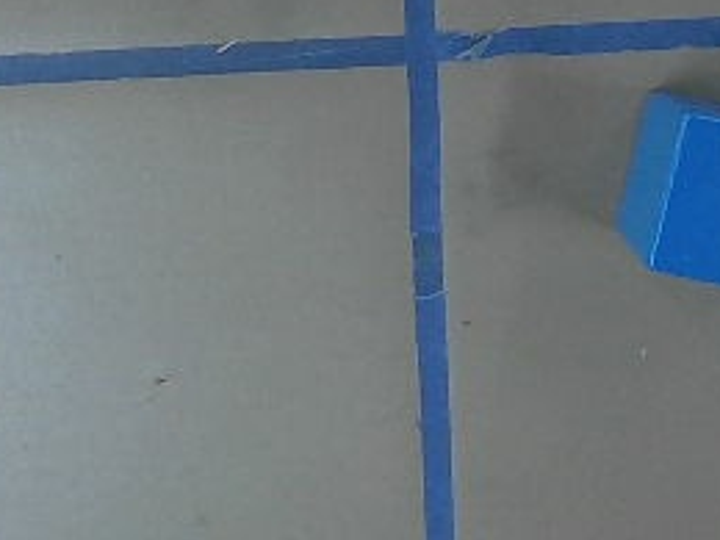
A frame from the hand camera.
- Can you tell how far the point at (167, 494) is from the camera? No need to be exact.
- The camera is 46 cm from the point at (167, 494).
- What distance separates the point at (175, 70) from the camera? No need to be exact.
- 42 cm, roughly.
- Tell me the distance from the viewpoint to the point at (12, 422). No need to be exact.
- The depth is 45 cm.
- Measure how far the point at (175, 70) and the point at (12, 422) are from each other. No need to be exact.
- Close to 14 cm.
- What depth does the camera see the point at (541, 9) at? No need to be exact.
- It's 41 cm away.
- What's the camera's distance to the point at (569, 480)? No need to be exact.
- Maybe 45 cm.
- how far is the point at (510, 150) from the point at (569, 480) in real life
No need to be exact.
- The distance is about 12 cm.
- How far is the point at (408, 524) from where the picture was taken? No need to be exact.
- Around 46 cm.
